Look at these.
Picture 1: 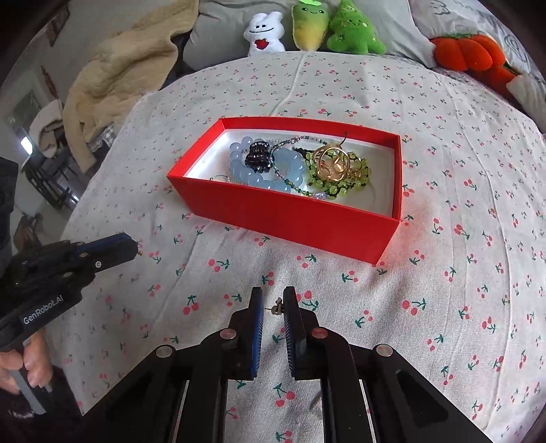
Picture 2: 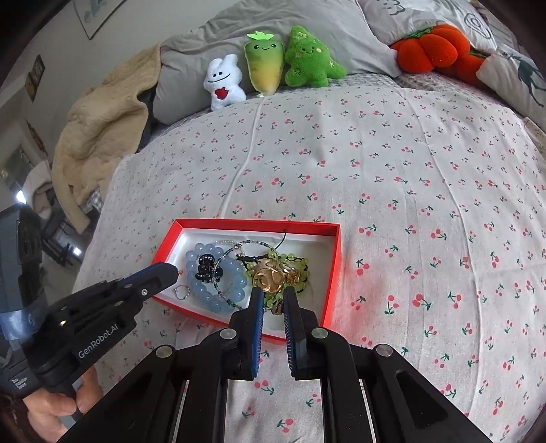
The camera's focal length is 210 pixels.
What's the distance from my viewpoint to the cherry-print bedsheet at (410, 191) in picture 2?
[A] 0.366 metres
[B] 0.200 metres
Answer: [B]
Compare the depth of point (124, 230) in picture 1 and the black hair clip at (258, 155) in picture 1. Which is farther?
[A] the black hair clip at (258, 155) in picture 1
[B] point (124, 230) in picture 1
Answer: [B]
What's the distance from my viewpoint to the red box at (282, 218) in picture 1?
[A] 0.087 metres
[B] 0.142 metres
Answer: [B]
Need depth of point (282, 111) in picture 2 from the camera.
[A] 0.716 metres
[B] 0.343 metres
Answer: [B]
